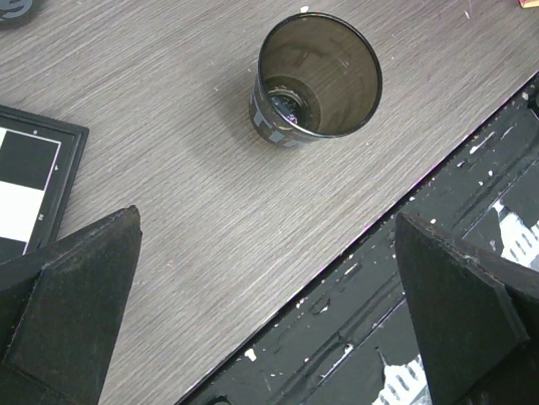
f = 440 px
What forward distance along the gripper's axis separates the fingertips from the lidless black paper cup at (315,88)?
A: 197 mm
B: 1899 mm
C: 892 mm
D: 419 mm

A

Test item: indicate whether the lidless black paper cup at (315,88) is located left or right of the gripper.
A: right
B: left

A

